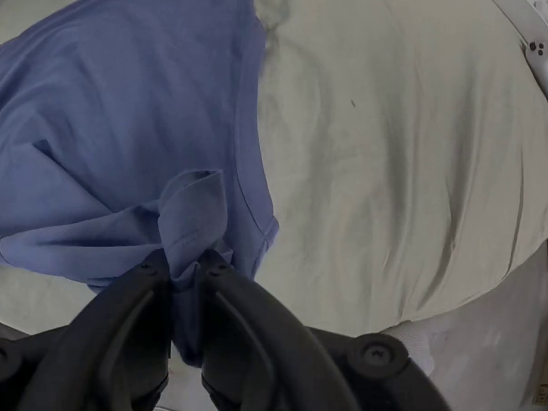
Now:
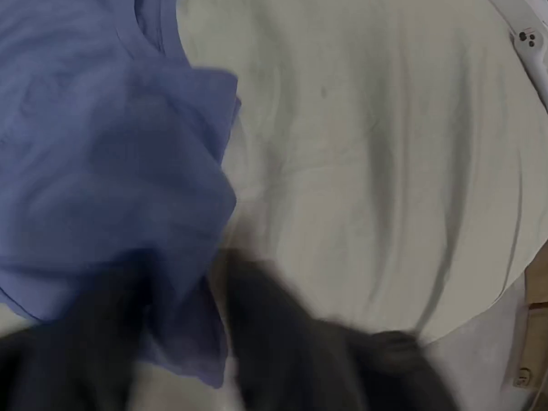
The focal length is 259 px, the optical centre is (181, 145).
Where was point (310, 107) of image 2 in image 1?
[341, 114]
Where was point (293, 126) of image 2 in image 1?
[328, 128]
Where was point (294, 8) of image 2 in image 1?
[328, 34]
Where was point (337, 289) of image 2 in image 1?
[363, 250]
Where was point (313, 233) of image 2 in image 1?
[344, 206]
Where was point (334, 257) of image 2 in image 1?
[360, 225]
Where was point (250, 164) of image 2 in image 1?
[298, 155]
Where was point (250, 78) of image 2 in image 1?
[296, 91]
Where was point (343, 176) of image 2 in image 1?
[367, 165]
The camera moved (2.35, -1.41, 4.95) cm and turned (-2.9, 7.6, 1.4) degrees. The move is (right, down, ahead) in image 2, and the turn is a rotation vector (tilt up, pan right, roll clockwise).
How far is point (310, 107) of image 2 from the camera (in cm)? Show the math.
Match in image 1: (341, 114)
Lens distortion: too large to triangulate
Depth ≈ 14.8 cm
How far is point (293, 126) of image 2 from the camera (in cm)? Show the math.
Match in image 1: (328, 128)
Lens distortion: too large to triangulate
Depth ≈ 14.5 cm
